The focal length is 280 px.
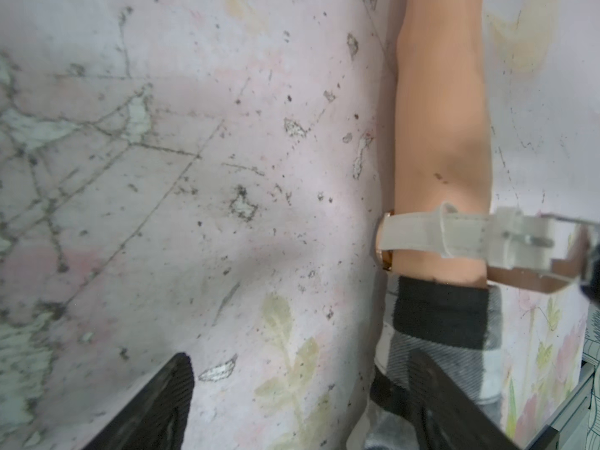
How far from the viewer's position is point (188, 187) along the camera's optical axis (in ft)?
0.32

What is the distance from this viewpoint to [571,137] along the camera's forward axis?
30.6 centimetres

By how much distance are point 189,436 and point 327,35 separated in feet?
0.53

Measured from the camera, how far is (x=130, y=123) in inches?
3.39

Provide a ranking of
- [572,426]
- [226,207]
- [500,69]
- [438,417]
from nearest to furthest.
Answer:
[438,417] → [226,207] → [500,69] → [572,426]

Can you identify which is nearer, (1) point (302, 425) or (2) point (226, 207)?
(2) point (226, 207)

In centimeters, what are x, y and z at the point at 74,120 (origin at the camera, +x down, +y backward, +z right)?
(-2.8, -7.9, -6.4)

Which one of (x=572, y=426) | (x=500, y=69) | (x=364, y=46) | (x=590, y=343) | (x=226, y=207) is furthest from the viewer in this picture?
(x=590, y=343)

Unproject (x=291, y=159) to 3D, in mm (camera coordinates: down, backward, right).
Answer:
(-26, -119, -4)

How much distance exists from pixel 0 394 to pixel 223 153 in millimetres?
90

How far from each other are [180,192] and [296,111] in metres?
0.06

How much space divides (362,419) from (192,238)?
4.83 inches

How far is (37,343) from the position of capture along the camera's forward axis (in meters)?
0.08

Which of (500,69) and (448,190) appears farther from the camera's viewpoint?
(500,69)

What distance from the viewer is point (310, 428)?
147 millimetres

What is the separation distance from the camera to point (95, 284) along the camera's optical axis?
0.288 feet

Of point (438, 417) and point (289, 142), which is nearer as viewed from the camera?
point (438, 417)

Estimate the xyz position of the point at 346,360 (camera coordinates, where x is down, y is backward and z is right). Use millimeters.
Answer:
(67, -154, 24)

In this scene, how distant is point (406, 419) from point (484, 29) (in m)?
0.23

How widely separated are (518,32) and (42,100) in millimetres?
297

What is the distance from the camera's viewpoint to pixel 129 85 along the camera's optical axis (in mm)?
84

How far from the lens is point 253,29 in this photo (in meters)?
0.10

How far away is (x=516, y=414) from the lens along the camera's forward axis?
0.31m
